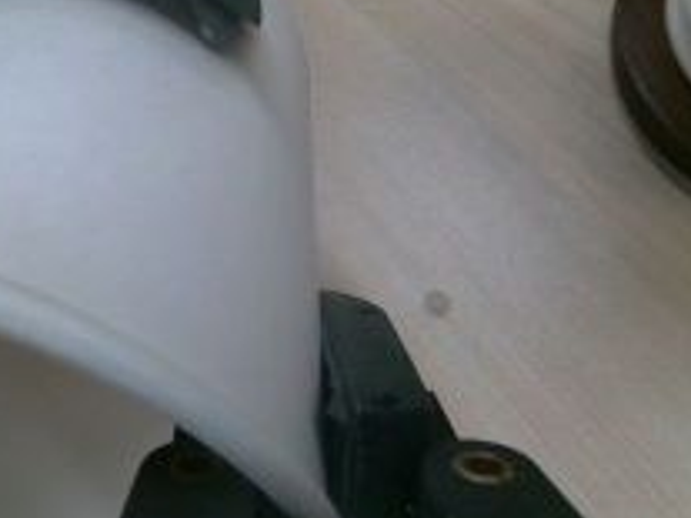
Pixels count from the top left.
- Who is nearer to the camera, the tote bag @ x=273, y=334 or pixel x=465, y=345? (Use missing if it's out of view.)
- missing
